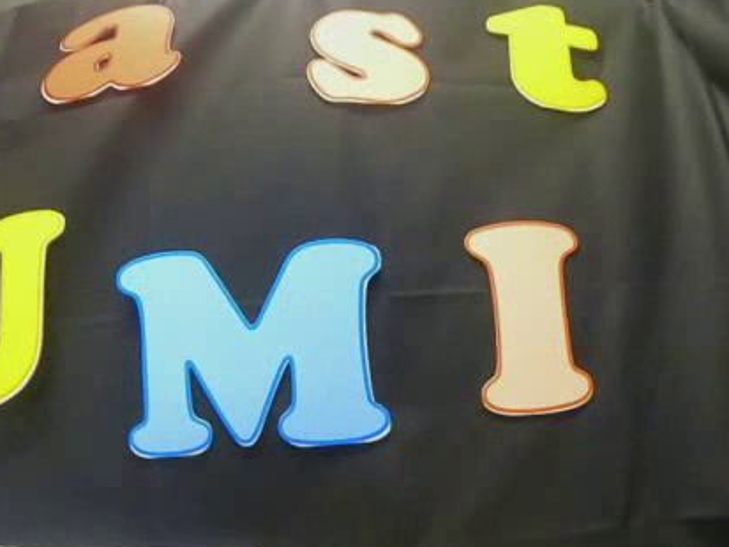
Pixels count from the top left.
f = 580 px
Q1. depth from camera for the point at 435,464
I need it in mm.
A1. ~644 millimetres.

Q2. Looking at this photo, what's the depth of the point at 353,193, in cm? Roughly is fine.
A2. ~74 centimetres.

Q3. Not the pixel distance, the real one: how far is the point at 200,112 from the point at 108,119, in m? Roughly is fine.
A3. ~0.14 metres.

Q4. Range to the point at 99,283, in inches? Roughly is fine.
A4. ~27 inches.

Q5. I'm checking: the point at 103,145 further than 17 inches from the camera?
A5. Yes.

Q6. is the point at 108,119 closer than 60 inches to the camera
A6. Yes.

